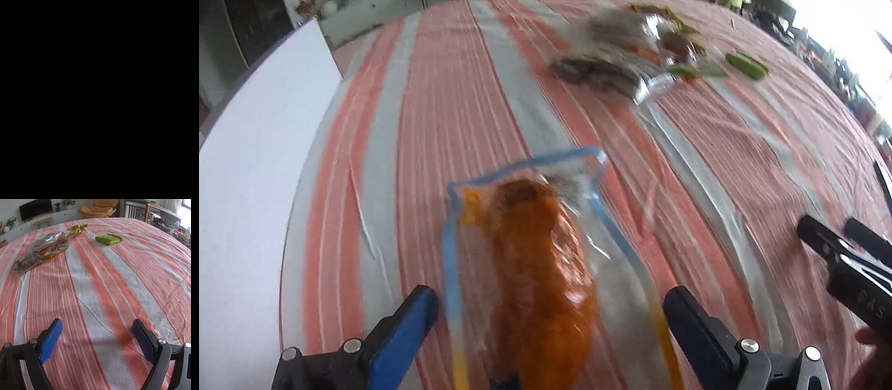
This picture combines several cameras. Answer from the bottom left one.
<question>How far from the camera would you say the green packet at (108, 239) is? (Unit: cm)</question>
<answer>22.6 cm</answer>
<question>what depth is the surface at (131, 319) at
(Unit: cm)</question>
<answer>11.9 cm</answer>
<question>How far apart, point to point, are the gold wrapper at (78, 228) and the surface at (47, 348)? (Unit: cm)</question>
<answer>34.7 cm</answer>
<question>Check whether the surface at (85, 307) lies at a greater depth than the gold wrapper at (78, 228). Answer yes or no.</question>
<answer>No</answer>
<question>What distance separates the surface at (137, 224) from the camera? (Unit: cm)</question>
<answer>40.3 cm</answer>
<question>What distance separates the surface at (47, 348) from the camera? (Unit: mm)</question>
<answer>71 mm</answer>
